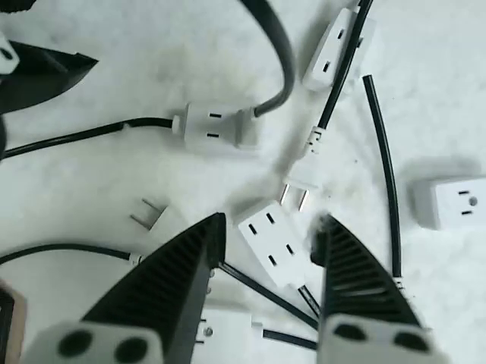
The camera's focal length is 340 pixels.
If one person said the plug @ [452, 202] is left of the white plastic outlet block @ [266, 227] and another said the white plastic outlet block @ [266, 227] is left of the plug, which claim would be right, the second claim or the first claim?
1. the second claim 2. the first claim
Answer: 1
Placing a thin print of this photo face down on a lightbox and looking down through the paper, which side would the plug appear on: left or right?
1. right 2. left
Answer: 2
